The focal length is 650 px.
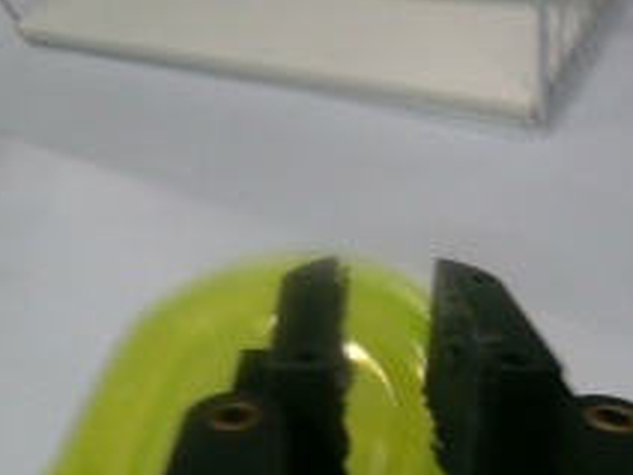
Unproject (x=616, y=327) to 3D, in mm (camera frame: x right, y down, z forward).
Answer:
(101, 30, 216)

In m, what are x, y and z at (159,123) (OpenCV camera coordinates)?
(-0.089, -0.064, 0.375)

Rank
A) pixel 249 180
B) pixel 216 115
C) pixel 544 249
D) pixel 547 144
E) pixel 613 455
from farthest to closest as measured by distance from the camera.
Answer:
pixel 216 115 → pixel 249 180 → pixel 547 144 → pixel 544 249 → pixel 613 455

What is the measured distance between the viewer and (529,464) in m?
0.072

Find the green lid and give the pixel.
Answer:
[168,377]

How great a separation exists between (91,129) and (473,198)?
235 mm

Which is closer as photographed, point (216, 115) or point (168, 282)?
point (168, 282)

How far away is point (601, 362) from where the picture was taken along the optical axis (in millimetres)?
209

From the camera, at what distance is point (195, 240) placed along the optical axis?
0.302 metres

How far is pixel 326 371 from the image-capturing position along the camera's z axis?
7.1 cm

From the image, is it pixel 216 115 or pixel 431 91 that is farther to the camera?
pixel 216 115

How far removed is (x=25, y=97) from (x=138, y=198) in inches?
6.50

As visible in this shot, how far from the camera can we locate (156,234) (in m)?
0.311

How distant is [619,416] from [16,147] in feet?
1.318

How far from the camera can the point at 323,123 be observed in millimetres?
334

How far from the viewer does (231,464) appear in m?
0.062

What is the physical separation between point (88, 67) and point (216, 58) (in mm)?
115

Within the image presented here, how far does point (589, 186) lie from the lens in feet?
0.853
